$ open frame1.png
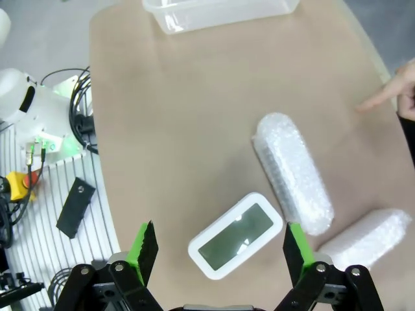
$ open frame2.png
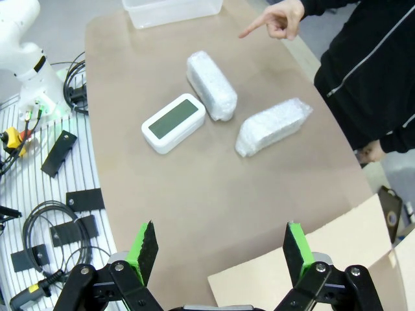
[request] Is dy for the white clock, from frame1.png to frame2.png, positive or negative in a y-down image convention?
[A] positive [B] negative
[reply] B
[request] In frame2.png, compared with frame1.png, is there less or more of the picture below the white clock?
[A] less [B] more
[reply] B
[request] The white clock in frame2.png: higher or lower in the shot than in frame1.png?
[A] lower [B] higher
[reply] B
